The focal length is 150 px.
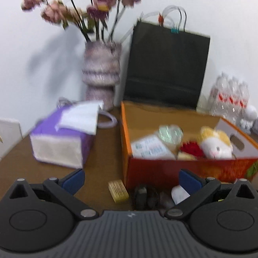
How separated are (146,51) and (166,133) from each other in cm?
27.7

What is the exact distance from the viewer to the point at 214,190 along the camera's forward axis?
0.073 metres

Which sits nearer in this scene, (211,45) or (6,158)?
(6,158)

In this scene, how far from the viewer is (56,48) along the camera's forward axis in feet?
1.709

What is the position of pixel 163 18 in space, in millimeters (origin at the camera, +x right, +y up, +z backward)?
(132, 435, -448)

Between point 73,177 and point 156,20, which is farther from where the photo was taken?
point 156,20

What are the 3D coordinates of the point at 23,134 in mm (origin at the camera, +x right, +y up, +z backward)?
(-626, -25, -718)

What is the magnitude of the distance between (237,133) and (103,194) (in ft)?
1.290

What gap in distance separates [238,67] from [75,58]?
28.34 inches

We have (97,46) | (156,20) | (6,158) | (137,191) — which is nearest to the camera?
(137,191)

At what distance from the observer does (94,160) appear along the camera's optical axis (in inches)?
10.98

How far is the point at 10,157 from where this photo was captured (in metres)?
0.238

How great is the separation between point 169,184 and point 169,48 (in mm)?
407

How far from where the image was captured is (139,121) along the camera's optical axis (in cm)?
41.6

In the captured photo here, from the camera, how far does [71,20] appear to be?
332mm

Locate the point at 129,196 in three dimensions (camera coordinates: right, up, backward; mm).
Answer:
(1, -104, -211)

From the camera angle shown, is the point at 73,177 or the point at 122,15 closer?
the point at 73,177

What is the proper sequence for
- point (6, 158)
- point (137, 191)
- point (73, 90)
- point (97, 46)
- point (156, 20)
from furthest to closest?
point (73, 90) → point (156, 20) → point (97, 46) → point (6, 158) → point (137, 191)

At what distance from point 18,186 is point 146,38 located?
19.04 inches

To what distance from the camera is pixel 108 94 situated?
50.4cm

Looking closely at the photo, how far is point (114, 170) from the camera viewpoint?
0.261 m

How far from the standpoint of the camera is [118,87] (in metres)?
0.572

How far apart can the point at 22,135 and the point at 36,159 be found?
2.179 feet
